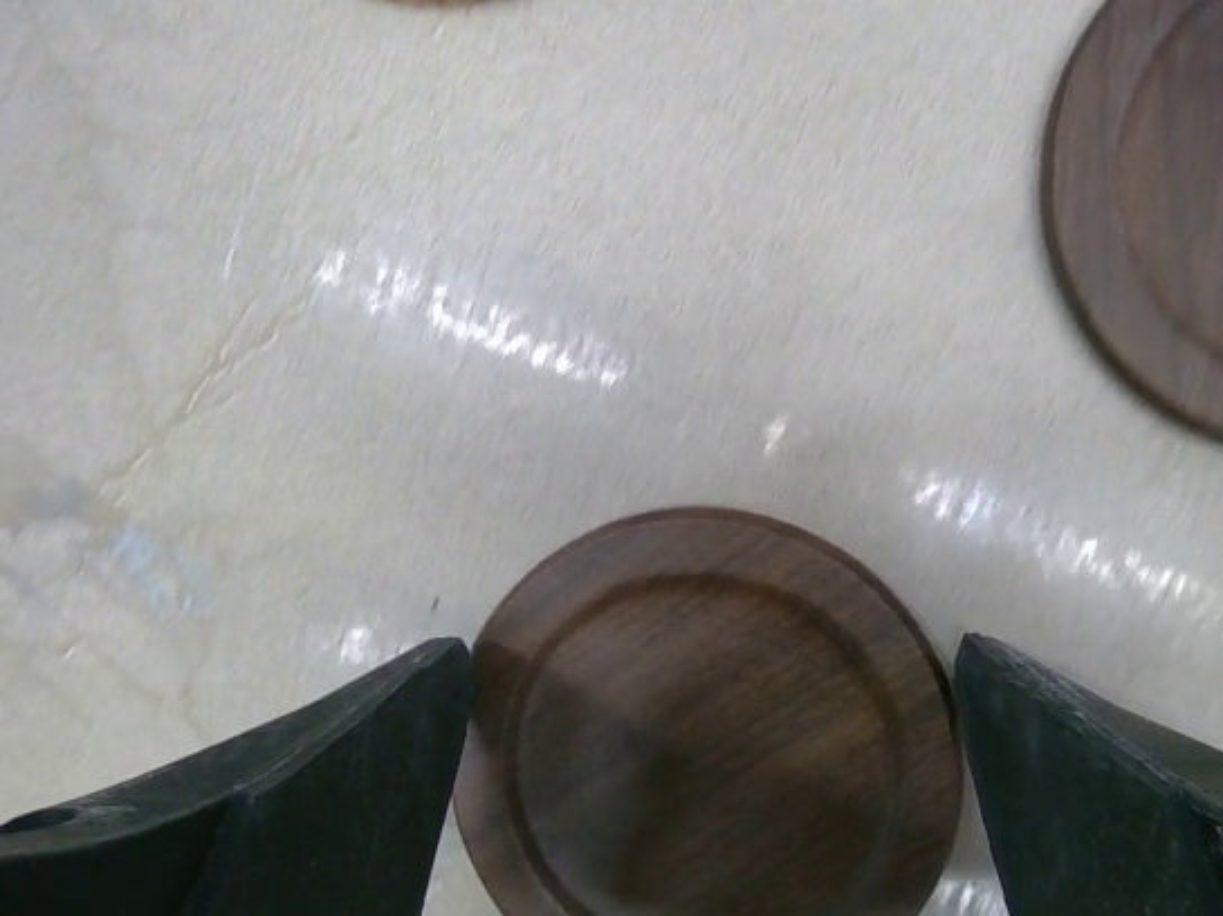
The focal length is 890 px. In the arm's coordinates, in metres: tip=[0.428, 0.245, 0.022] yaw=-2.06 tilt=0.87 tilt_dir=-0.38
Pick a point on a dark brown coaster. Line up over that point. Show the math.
Dark brown coaster: at (707, 786)
Spot straight below the gripper: (709, 658)
Offset right in the image ≈ 0.000 m
Offset up in the image ≈ -0.021 m
Image right, in the arm's axes = (cos(yaw), sin(yaw)) = (cos(-2.06), sin(-2.06)) = (-0.470, -0.883)
Image up, in the arm's axes = (-sin(yaw), cos(yaw)) = (0.883, -0.470)
Move = offset right × image right + offset up × image up = 0.000 × (-0.470, -0.883) + (-0.021) × (0.883, -0.470) = (-0.019, 0.010) m
New position = tip + move = (0.428, 0.245) + (-0.019, 0.010) = (0.409, 0.255) m
Length of the move = √((-0.019)² + 0.010²) = 0.021 m
Lined up before the move (within 0.02 m)? 0.021 ≥ 0.02, so no
